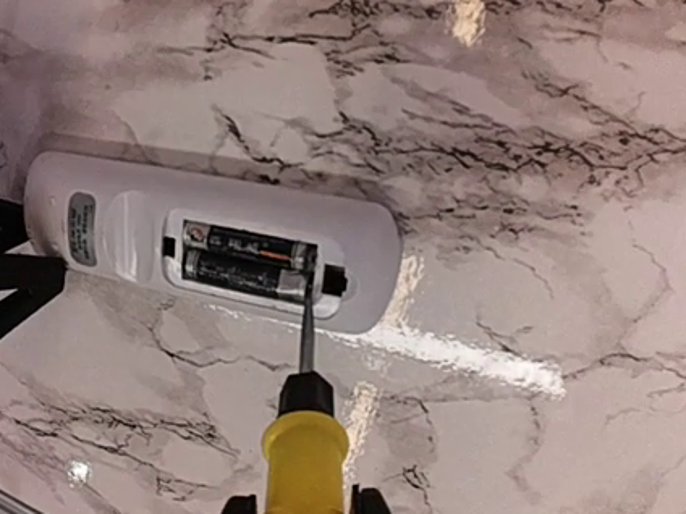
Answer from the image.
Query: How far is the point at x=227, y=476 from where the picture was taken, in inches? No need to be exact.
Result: I'd estimate 9 in.
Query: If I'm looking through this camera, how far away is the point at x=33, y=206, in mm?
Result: Roughly 186 mm from the viewpoint.
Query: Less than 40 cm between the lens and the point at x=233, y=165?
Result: yes
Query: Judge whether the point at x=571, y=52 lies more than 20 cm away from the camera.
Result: no
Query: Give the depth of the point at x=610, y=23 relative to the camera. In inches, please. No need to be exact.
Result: Approximately 6 in.
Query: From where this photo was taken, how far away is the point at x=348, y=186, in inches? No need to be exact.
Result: I'd say 7 in.
